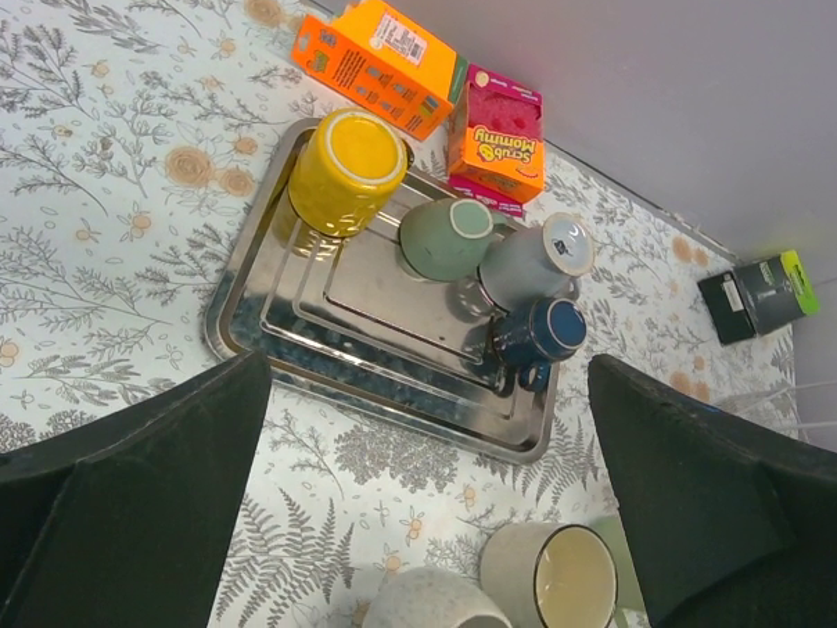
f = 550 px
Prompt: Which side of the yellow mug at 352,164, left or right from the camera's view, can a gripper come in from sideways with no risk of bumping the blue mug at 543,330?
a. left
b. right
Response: a

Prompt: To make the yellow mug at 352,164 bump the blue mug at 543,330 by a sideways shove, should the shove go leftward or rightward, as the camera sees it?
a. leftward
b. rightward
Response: b

